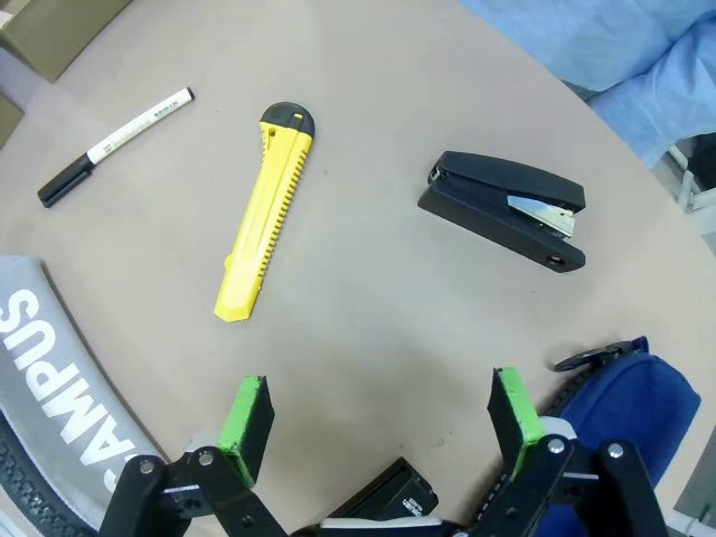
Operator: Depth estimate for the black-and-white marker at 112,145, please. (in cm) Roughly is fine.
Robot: Approximately 24 cm
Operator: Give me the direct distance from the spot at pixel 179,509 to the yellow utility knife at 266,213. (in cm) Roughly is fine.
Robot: Approximately 19 cm
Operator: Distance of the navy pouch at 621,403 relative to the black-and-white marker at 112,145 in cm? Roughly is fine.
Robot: Approximately 39 cm
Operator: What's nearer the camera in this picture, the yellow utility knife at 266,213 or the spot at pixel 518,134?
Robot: The yellow utility knife at 266,213
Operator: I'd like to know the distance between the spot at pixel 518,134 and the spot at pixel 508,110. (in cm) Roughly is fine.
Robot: Approximately 2 cm
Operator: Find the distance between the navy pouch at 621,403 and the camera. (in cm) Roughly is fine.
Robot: Approximately 22 cm
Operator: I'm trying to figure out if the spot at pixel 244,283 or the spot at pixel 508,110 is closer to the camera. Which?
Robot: The spot at pixel 244,283
